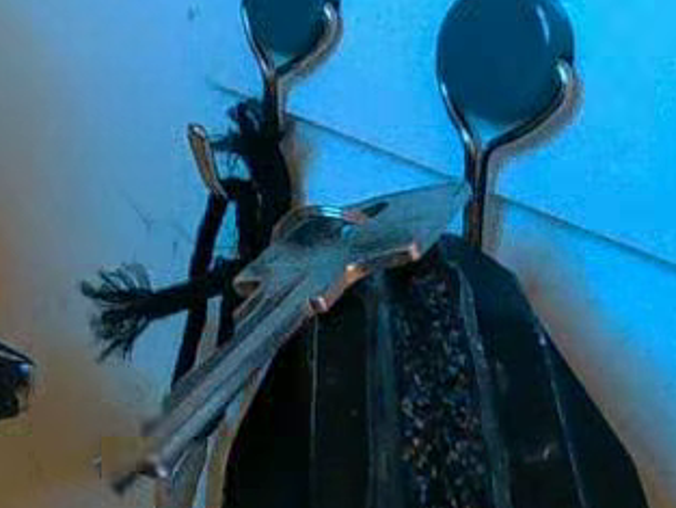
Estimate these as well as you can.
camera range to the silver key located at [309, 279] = 8.9 cm
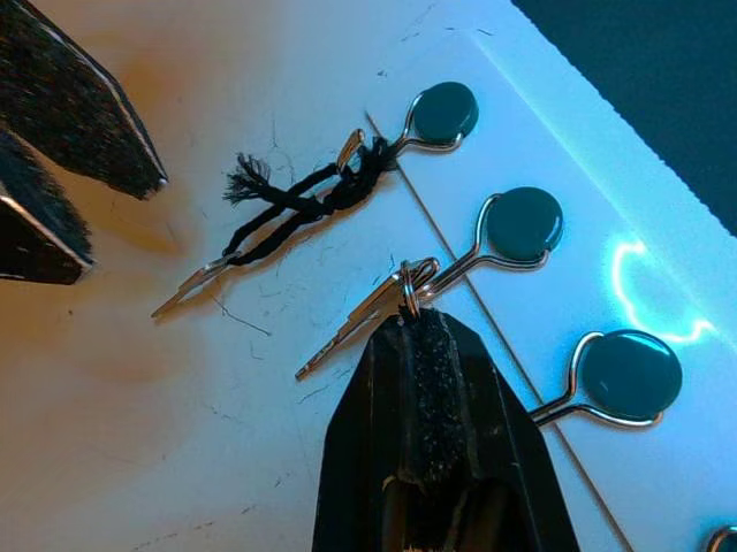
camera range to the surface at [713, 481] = 8.9 cm
